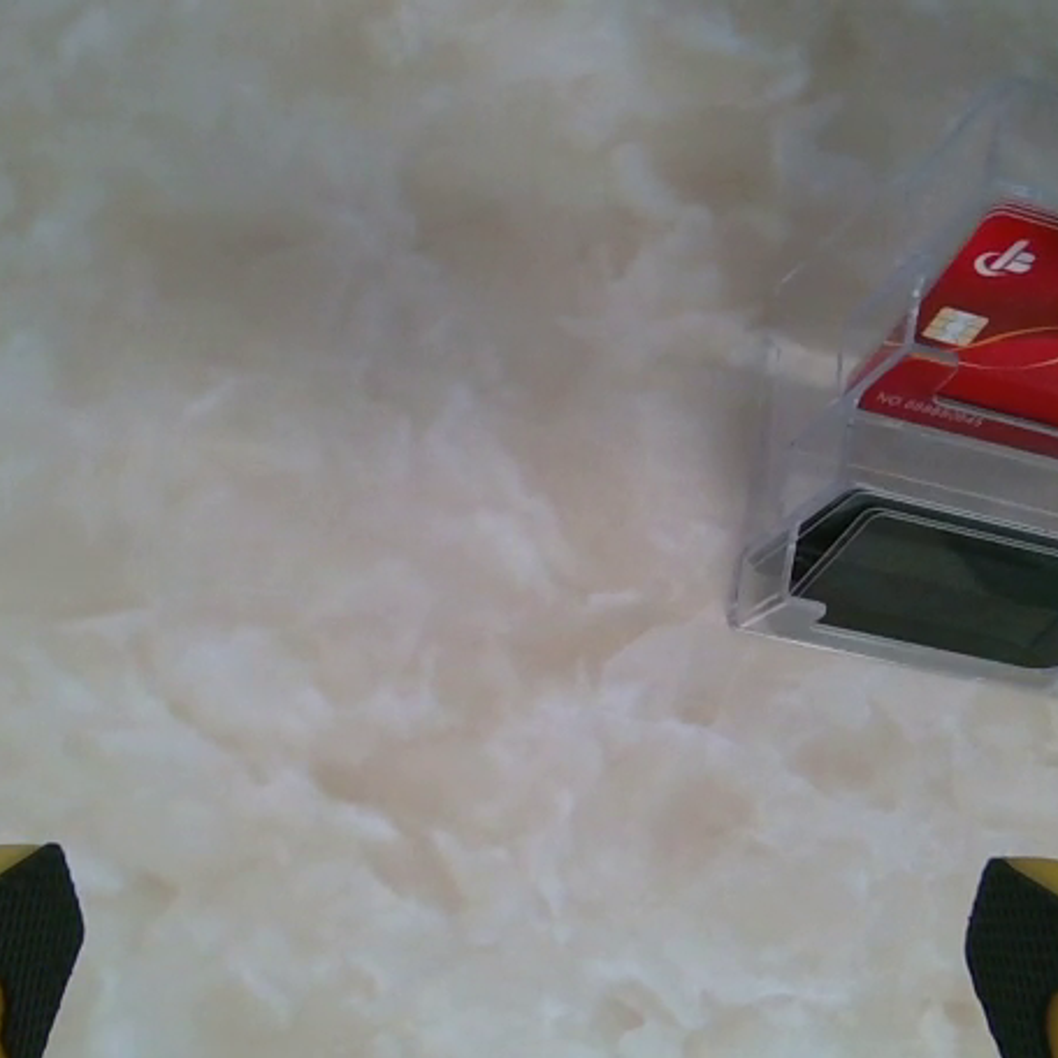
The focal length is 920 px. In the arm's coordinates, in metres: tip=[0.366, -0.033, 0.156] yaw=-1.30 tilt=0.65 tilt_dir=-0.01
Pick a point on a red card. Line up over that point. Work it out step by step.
Red card: pixel (1033, 346)
Spot straight below the gripper: (406, 789)
Offset right in the picture ≈ 0.125 m
Offset up in the picture ≈ 0.097 m
Picture right, in the arm's axes = (cos(yaw), sin(yaw)) = (cos(-1.30), sin(-1.30)) = (0.267, -0.964)
Picture up, in the arm's axes = (-sin(yaw), cos(yaw)) = (0.964, 0.267)
Move = offset right × picture right + offset up × picture up = 0.125 × (0.267, -0.964) + 0.097 × (0.964, 0.267) = (0.127, -0.095) m
Target = tip + move = (0.366, -0.033) + (0.127, -0.095) = (0.493, -0.128) m
Distance to move = √(0.127² + (-0.095)²) = 0.159 m
Lined up before the move (within 0.02 m)? 0.159 ≥ 0.02, so no
